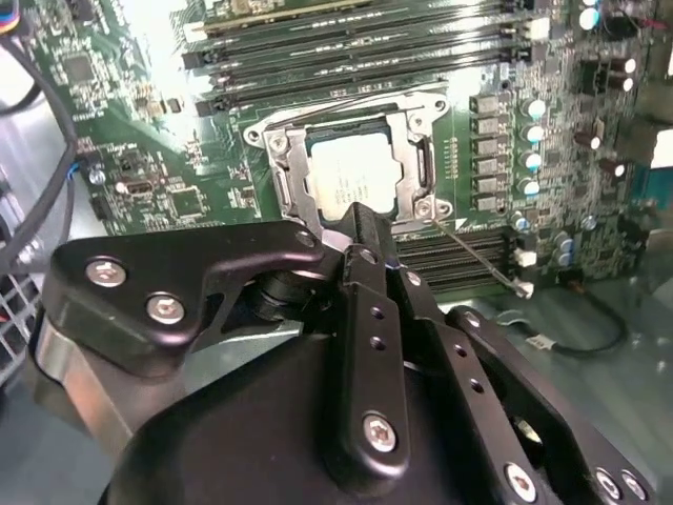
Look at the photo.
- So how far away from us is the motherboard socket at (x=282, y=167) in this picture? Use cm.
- 21.7 cm.
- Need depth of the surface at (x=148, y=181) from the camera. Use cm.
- Somewhere near 21.0 cm.
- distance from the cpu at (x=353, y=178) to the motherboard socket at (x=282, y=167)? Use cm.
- About 3.8 cm, straight-line.
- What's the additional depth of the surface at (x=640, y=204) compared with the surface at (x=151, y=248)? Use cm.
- It's 14.9 cm farther away.
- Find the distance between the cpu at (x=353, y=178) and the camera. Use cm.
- Around 21.6 cm.
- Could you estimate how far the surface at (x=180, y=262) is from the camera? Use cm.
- 8.2 cm or so.
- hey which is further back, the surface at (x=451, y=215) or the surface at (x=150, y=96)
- Probably the surface at (x=451, y=215).
